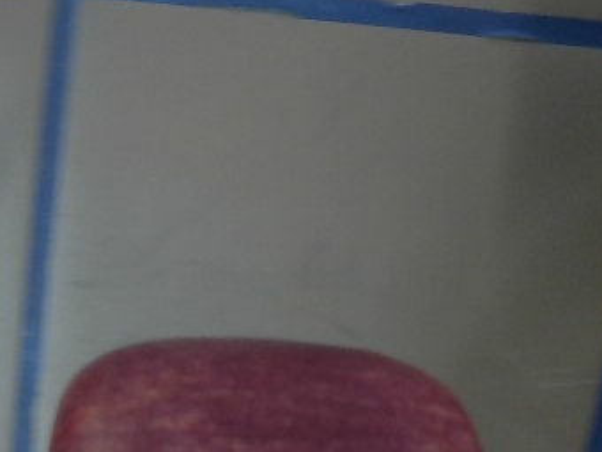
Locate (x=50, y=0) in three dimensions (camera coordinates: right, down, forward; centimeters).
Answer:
(-9.7, -8.7, 31.4)

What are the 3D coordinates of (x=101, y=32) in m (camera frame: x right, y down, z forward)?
(-0.077, -0.075, 0.316)

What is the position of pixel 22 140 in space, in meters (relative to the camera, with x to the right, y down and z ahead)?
(-0.111, -0.034, 0.322)

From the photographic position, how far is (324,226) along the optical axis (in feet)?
1.077

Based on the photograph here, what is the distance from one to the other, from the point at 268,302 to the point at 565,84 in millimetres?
138

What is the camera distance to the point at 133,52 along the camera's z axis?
31.7 centimetres

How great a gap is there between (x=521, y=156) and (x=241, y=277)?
11.6 centimetres

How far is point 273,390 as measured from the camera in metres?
0.148

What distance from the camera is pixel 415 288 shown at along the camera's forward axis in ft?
1.090

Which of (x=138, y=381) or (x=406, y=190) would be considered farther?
(x=406, y=190)

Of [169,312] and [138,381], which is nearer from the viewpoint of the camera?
[138,381]

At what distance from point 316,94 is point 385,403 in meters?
0.191

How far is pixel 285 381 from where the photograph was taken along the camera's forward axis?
0.151m

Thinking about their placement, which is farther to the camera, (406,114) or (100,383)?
(406,114)

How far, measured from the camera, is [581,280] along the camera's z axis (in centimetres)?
33.3

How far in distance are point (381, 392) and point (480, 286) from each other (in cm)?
19.0

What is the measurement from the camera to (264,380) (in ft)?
0.494

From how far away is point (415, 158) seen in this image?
32.5 centimetres

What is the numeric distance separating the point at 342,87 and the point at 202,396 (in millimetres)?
196

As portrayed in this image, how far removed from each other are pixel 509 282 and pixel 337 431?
206 mm

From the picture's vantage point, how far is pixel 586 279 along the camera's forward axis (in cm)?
33.3
